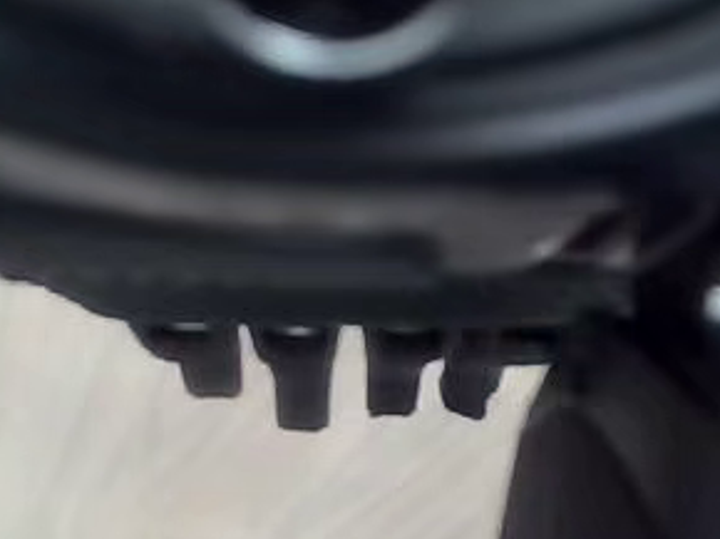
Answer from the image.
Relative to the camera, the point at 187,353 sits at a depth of 18 centimeters.
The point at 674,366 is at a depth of 5 centimeters.
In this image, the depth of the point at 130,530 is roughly 46 centimeters.
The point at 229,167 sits 5 centimeters from the camera.
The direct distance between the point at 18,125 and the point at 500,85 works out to 3 centimeters.
